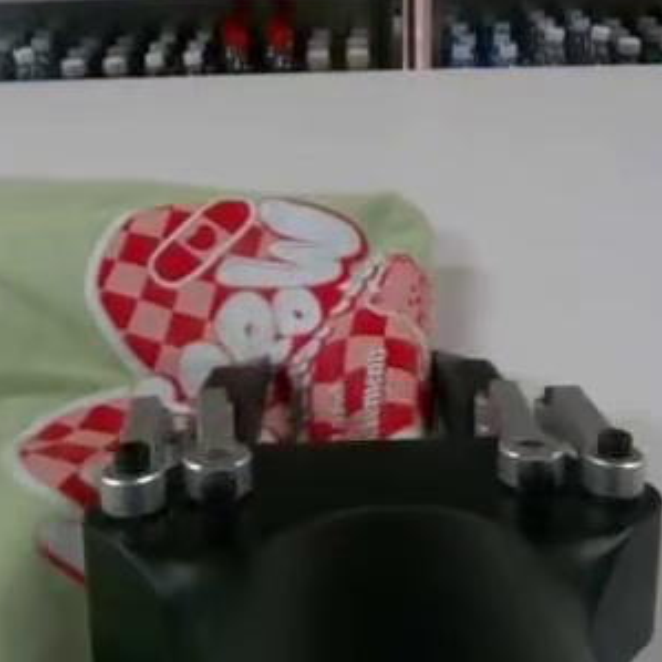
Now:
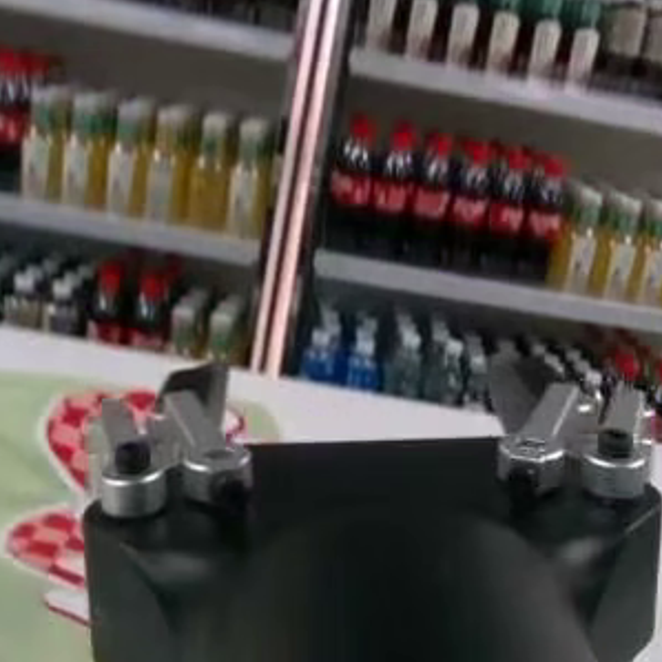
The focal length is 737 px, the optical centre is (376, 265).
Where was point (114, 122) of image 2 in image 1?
out of view
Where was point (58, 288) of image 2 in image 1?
[188, 57]
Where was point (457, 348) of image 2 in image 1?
[604, 33]
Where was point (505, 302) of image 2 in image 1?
out of view
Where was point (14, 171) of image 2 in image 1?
out of view
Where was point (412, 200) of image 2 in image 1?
out of view
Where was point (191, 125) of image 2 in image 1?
out of view
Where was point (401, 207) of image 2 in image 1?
out of view
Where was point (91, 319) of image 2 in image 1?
hidden
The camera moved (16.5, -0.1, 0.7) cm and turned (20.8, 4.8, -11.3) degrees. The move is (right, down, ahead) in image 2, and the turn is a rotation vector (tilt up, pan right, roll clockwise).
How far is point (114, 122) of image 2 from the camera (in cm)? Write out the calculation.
Match in image 1: out of view, so can't triangulate
Depth by eye ≈ 132.5 cm
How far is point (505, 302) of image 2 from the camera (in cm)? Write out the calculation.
Match in image 1: out of view, so can't triangulate
Depth by eye ≈ 132.7 cm
